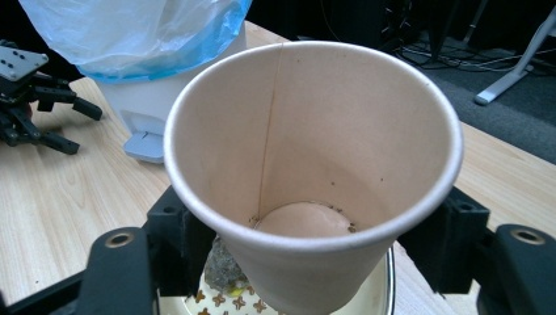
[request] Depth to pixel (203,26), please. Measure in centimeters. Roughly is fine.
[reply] 26
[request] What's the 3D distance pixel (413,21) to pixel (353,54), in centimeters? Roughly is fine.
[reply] 215
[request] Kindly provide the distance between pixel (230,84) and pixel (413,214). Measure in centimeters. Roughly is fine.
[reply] 6
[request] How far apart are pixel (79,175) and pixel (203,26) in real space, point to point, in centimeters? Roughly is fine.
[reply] 27
